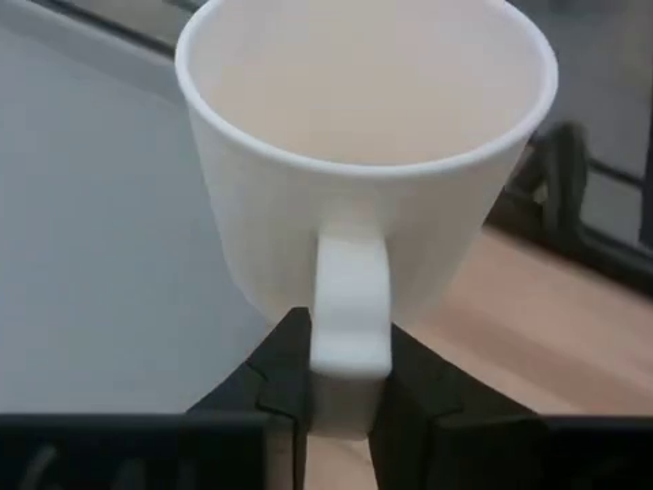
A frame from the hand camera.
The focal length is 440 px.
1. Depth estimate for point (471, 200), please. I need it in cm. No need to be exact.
approximately 10 centimeters
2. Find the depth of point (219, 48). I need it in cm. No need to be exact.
approximately 12 centimeters
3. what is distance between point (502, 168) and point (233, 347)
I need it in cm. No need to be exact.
approximately 17 centimeters
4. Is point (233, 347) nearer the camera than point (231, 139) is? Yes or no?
no
